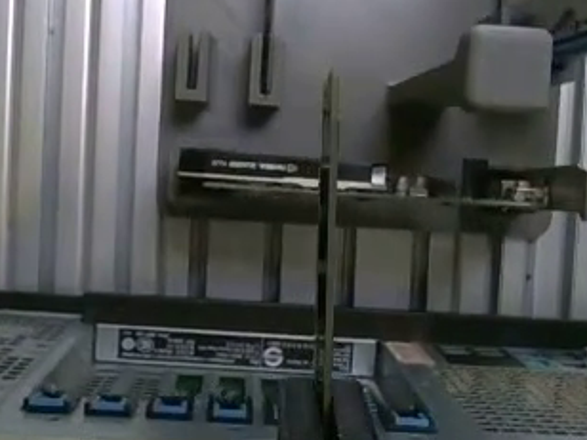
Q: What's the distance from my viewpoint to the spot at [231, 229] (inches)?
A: 15.6 inches
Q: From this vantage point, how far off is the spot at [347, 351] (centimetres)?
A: 38.7 centimetres
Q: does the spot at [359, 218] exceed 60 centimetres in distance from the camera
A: no
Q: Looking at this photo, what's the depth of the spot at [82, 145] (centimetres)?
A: 38.7 centimetres
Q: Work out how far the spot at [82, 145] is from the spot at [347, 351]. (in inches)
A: 6.8 inches
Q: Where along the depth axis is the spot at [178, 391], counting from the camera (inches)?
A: 11.6 inches
